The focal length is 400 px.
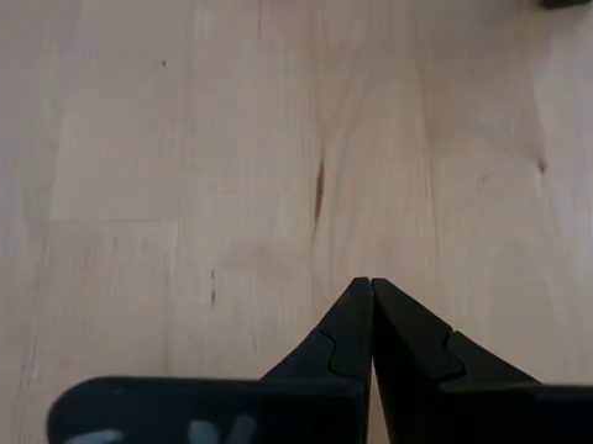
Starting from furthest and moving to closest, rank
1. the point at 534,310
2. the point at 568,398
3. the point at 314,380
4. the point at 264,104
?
1. the point at 264,104
2. the point at 534,310
3. the point at 314,380
4. the point at 568,398

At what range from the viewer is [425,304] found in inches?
4.97

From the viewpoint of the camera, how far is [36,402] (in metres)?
0.122

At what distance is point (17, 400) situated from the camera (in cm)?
12.3

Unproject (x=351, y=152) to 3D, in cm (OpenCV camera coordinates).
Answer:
(2.0, -2.5, 14.1)

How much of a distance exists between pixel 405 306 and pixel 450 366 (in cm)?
2.6

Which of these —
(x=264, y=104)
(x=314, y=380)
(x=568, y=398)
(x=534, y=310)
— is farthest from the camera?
(x=264, y=104)

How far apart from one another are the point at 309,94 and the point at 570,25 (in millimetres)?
110

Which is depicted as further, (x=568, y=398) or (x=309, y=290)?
(x=309, y=290)

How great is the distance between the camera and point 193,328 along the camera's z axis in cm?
12.7

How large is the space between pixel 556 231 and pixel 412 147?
2.26 inches

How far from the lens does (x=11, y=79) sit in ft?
0.501

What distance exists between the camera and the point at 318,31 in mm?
155

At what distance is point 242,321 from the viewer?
0.416ft

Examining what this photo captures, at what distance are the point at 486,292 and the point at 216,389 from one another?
0.379 ft

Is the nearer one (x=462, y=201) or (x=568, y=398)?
(x=568, y=398)

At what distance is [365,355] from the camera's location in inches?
2.50

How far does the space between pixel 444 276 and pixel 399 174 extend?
3.8cm

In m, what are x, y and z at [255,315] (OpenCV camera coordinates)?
(-0.013, 0.030, 0.127)

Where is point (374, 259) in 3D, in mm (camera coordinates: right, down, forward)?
(26, 12, 131)

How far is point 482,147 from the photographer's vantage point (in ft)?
0.461

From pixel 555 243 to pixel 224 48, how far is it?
139mm

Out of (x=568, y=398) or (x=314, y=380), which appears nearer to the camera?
(x=568, y=398)
